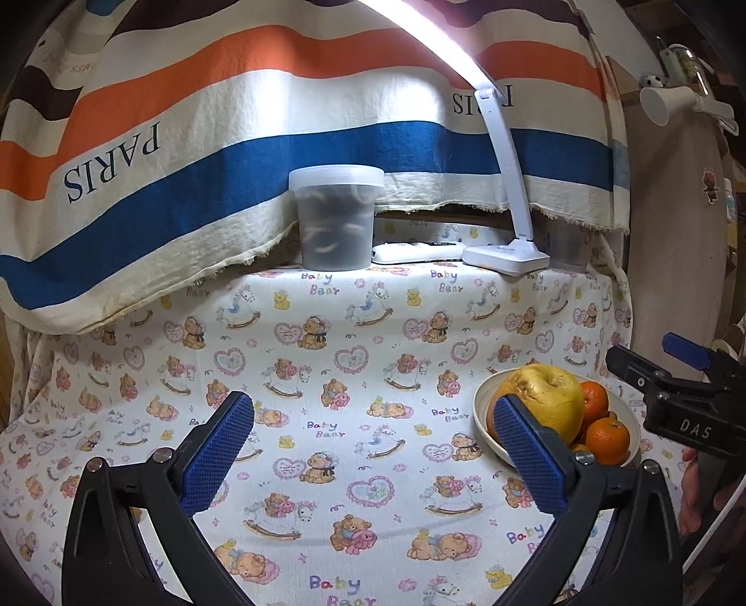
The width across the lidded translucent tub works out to 8.0 cm.
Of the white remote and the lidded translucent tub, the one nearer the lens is the lidded translucent tub.
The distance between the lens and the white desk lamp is 30.2 cm.
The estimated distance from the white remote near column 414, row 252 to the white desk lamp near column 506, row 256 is 11.0 cm.
